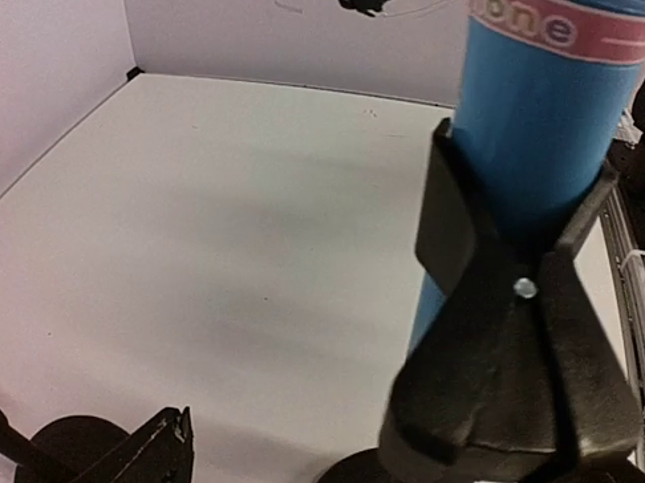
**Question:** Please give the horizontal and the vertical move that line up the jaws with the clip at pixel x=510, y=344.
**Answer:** Right by 2.2 cm / up by 4.1 cm.

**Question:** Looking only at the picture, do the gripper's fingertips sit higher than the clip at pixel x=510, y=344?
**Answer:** No.

